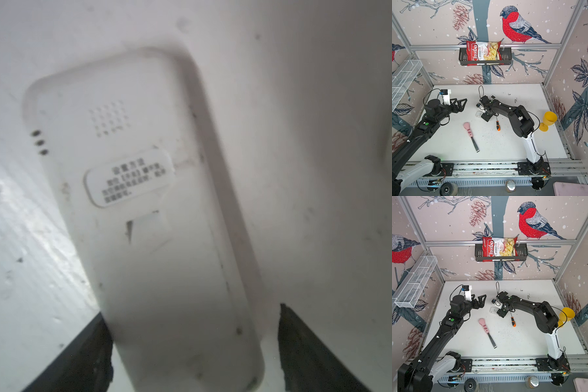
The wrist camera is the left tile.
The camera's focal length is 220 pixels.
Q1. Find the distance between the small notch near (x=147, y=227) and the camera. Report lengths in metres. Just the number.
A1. 0.077

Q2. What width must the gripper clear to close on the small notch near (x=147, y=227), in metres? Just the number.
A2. 0.014

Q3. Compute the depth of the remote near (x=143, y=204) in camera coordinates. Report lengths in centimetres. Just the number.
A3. 7.7

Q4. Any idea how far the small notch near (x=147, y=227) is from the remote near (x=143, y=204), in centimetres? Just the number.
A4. 0.8

